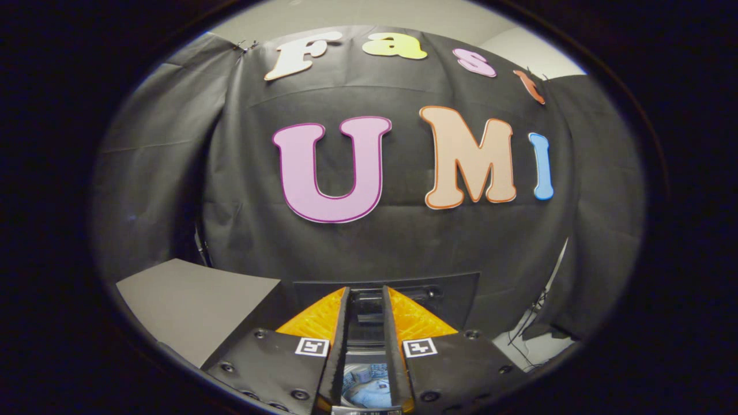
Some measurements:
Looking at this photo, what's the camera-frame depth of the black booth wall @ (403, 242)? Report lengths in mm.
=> ~481 mm
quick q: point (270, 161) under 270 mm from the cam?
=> no
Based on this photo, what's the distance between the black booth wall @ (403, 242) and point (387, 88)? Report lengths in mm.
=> ~481 mm
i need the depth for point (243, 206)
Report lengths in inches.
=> ~18.4 in
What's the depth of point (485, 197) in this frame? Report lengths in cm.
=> ~45.7 cm
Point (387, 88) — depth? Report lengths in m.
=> ~0.398 m
